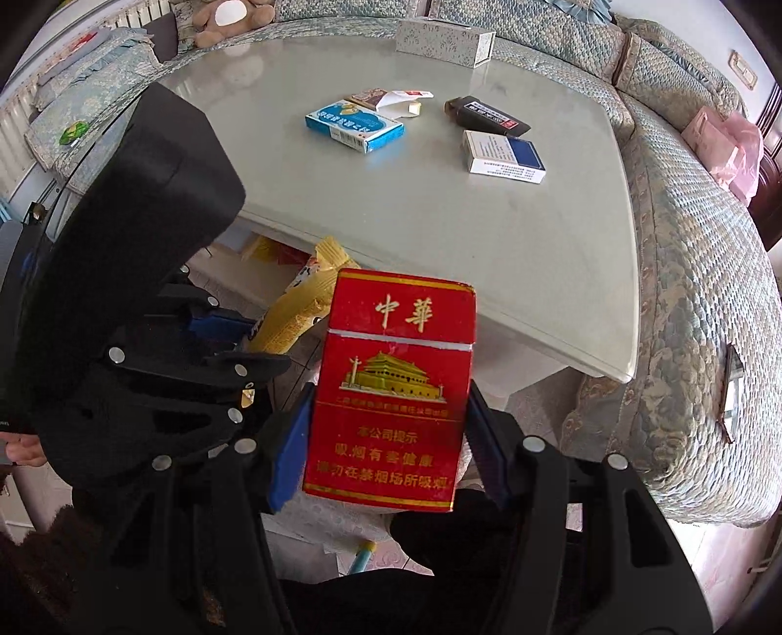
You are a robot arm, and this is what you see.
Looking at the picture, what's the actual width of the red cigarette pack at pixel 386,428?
Roughly 5.4 centimetres
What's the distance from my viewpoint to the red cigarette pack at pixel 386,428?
Roughly 10.0 centimetres
